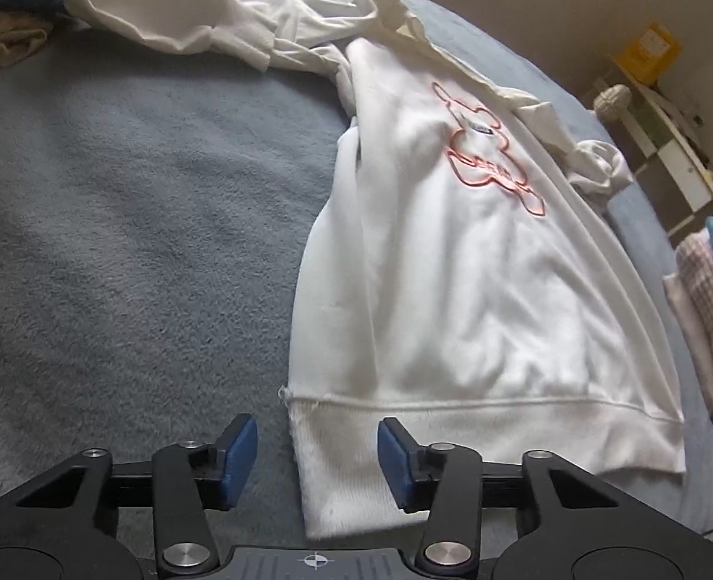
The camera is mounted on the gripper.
I'm trying to figure out if the spot at pixel (135, 243) or the white sweatshirt near (464, 287) is closer to the camera. Which?
A. the spot at pixel (135, 243) B. the white sweatshirt near (464, 287)
A
Can you tell how much farther the camera is from the spot at pixel (464, 306) than from the spot at pixel (543, 560)?
A. 0.216 meters B. 0.457 meters C. 0.965 meters
A
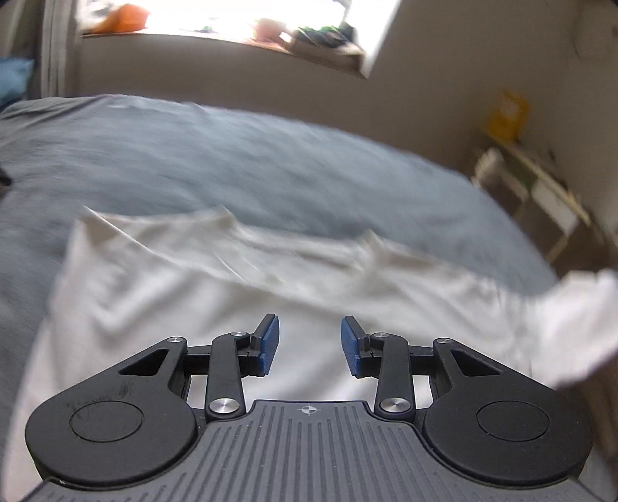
I'm trying to figure out if the white garment near (216, 278) or the blue-grey bed cover near (231, 162) is closer to the camera. Which?
A. the white garment B. the blue-grey bed cover
A
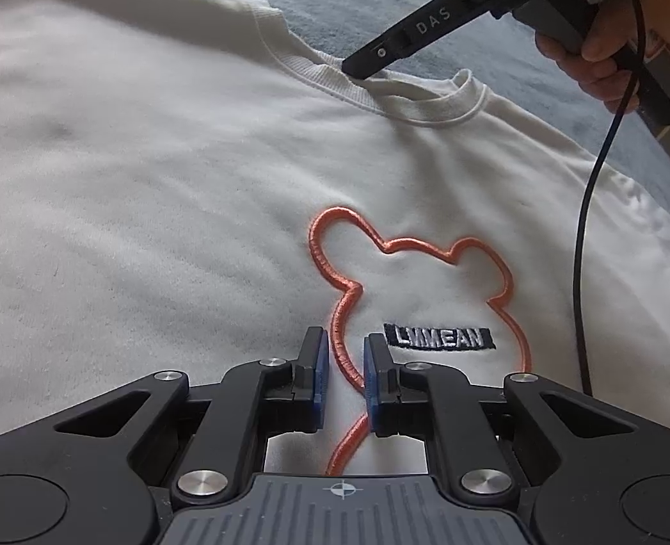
I'm trying to figure out if the white sweatshirt near (86, 193) or the spot at pixel (487, 281) is closer to the camera. Which?
A. the white sweatshirt near (86, 193) B. the spot at pixel (487, 281)
A
